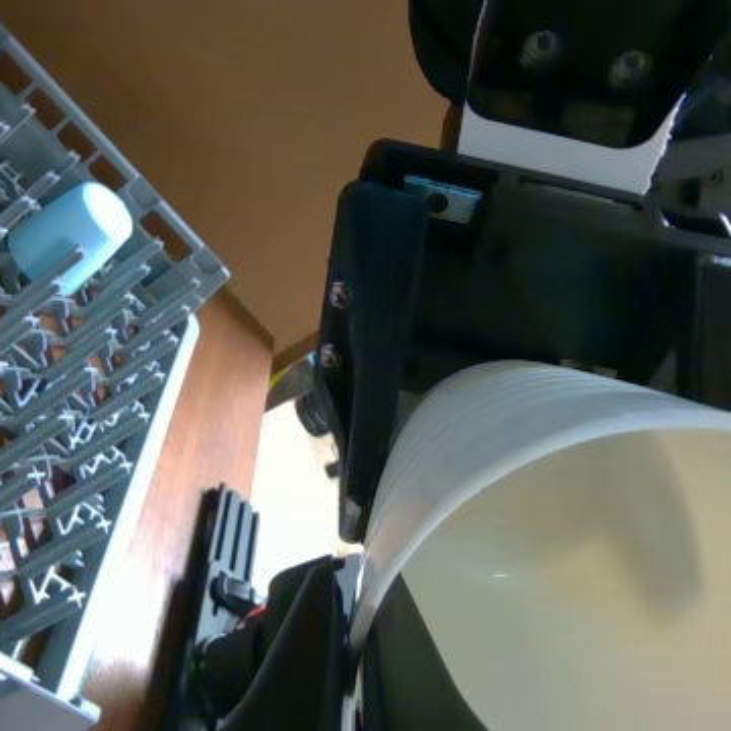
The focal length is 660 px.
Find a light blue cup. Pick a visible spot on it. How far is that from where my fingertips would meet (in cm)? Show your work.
Where the fingertips would meet: at (352, 600), depth ≈ 9.5 cm
Light blue cup: at (84, 220), depth ≈ 55.0 cm
Ahead = object depth − fingertip depth = 55.0 − 9.5 = 45.5 cm
Right of the fingertips ≈ -22.9 cm
Down from the fingertips ≈ -15.7 cm
Straight-line distance = √(ahead² + right² + down²) = √(45.5² + (-22.9)² + (-15.7)²) = 53.3 cm
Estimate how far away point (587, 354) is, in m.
0.18
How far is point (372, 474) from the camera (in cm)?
13.2
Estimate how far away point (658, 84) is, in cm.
14.6
